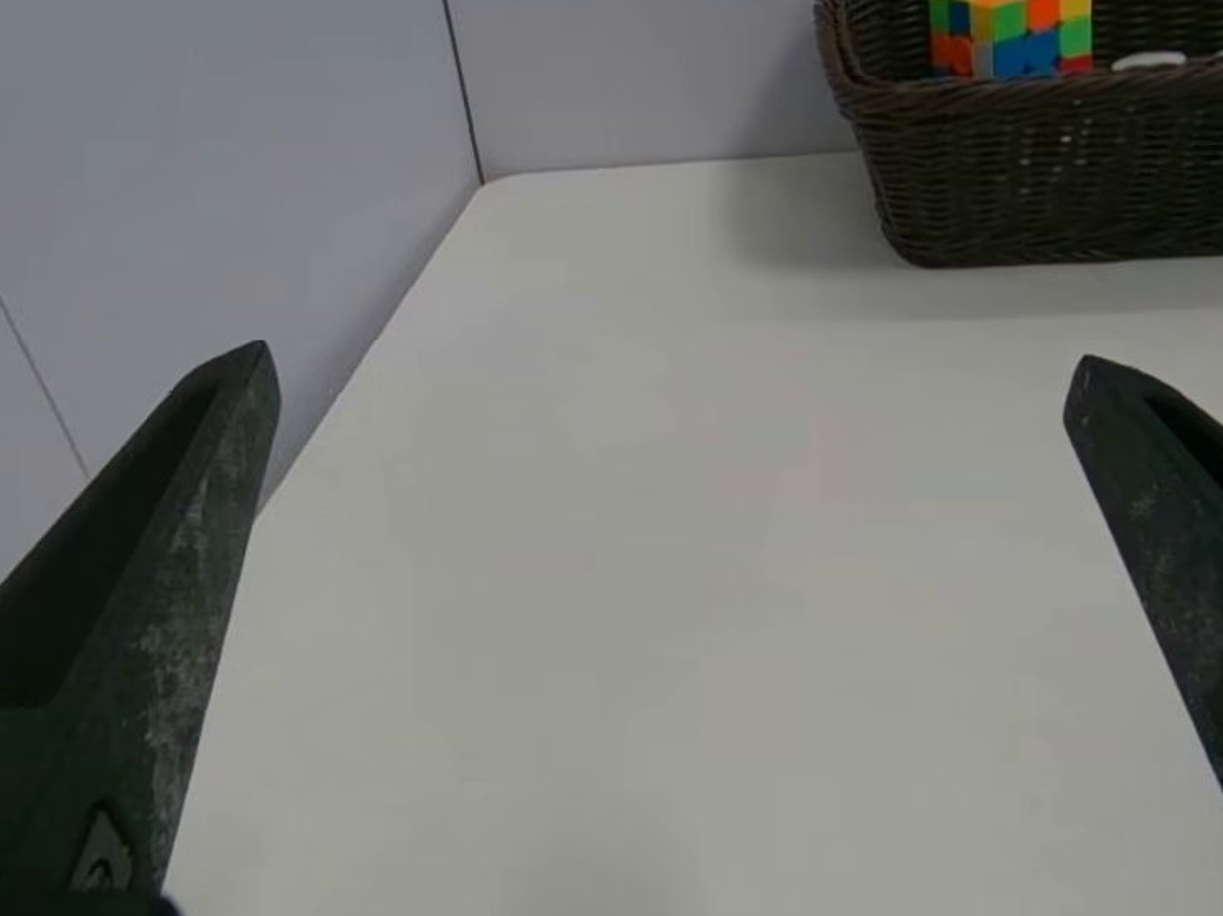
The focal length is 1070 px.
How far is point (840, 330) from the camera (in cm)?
47.5
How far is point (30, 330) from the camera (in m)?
0.329
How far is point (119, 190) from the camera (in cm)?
36.7
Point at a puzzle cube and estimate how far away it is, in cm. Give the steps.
Pixel: (1010, 20)
Opposite edges: (930, 23), (1091, 23)
Apparent size = 1091 − 930 = 161 px
Actual size ≈ 7.5 cm
Distance = focal length × actual size / apparent size = 1070 × 7.5 / 161 = 49.8 cm
